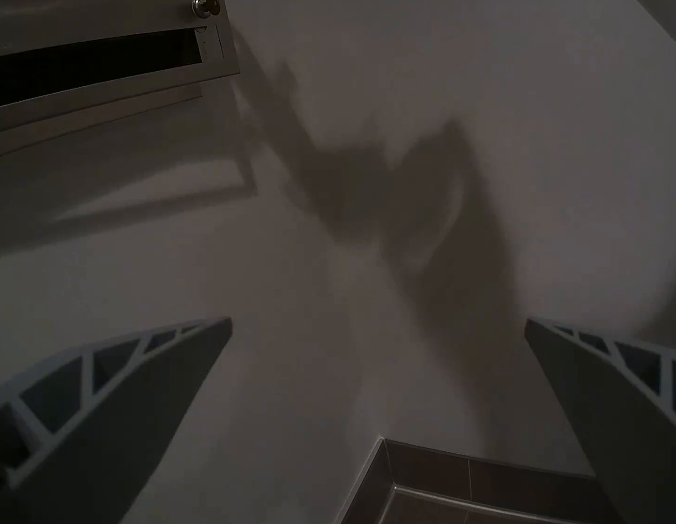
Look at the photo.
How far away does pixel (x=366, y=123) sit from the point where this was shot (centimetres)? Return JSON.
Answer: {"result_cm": 72.6}
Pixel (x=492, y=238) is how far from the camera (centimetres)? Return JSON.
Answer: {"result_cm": 72.0}
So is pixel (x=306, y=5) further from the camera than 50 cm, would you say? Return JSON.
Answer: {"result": true}
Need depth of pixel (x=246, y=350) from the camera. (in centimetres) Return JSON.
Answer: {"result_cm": 66.6}
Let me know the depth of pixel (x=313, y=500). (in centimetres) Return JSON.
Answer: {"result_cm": 84.8}
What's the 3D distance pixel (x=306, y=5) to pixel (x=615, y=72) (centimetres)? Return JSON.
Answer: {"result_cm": 47.4}
